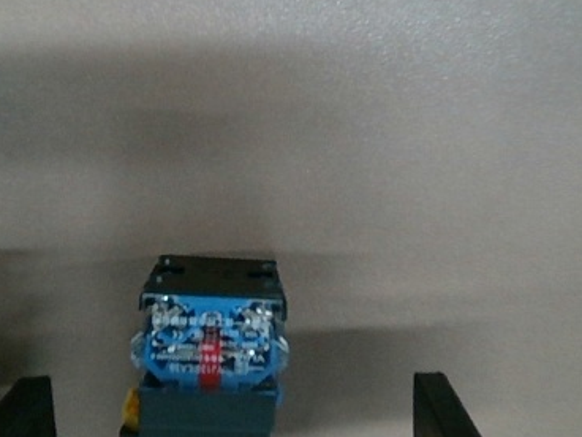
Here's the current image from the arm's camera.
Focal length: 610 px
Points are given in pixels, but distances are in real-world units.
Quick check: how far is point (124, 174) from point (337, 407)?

Around 9.1 cm, point to point.

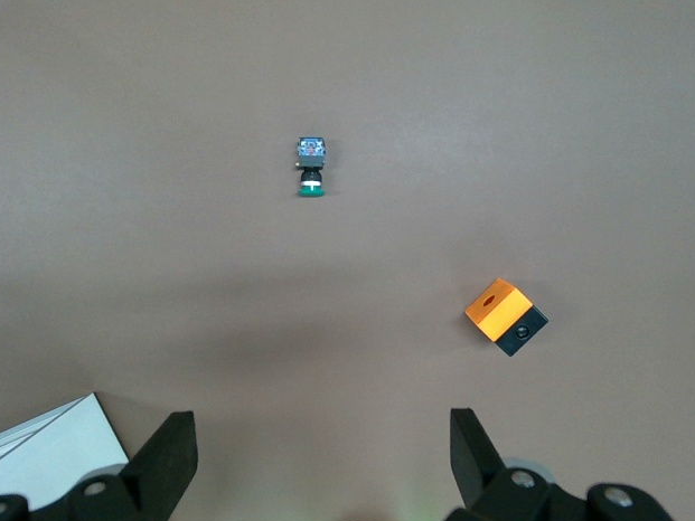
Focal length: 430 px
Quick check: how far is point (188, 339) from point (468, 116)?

Around 52.7 cm, point to point.

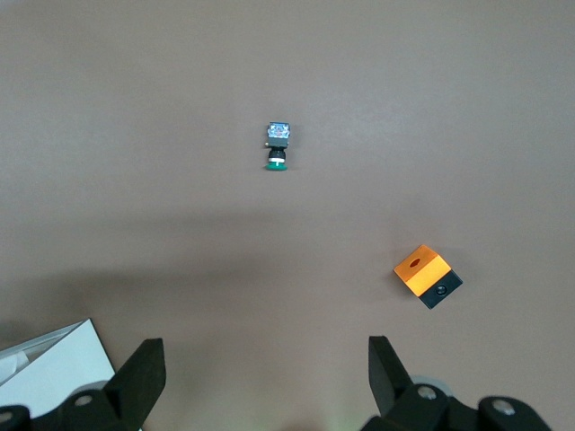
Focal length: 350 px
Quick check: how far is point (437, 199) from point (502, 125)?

Around 16.6 cm, point to point.

